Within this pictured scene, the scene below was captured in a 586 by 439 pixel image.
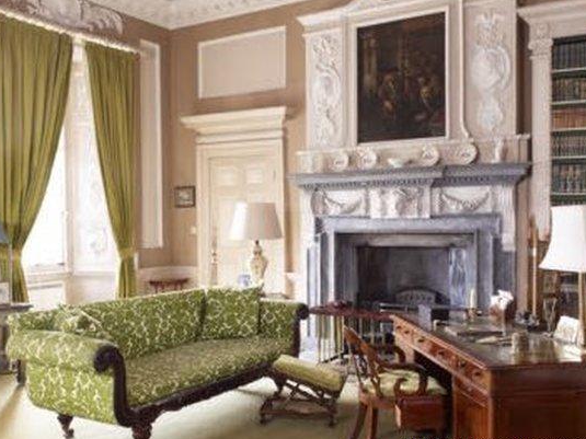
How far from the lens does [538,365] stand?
9.55 feet

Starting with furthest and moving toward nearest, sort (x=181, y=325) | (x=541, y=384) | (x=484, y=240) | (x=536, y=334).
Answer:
(x=484, y=240) → (x=181, y=325) → (x=536, y=334) → (x=541, y=384)

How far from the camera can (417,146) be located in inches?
245

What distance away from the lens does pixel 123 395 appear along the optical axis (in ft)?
11.5

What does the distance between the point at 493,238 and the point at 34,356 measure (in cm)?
416

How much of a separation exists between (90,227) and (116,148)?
3.26ft

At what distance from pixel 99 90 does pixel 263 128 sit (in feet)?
6.33

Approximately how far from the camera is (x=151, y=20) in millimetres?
7607

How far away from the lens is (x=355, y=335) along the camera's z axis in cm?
358

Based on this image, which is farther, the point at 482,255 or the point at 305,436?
the point at 482,255

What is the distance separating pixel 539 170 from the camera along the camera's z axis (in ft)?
18.5

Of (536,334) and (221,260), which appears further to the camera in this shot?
(221,260)

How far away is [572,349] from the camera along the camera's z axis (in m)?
3.17

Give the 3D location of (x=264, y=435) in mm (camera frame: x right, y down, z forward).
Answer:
(-193, 1454, 4126)

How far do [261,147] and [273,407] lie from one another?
3.52 meters

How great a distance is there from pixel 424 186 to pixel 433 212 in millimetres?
277

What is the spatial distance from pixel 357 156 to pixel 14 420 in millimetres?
4062

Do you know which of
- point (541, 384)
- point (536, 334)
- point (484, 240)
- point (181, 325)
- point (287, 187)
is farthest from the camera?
point (287, 187)

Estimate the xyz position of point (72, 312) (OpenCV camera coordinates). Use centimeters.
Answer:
(-146, 62, 401)

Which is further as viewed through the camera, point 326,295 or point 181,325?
point 326,295

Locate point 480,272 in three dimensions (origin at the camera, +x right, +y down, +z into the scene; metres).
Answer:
(1.80, 0.50, 5.91)

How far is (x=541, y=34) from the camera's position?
18.4 ft

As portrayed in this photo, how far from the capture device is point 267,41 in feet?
23.5
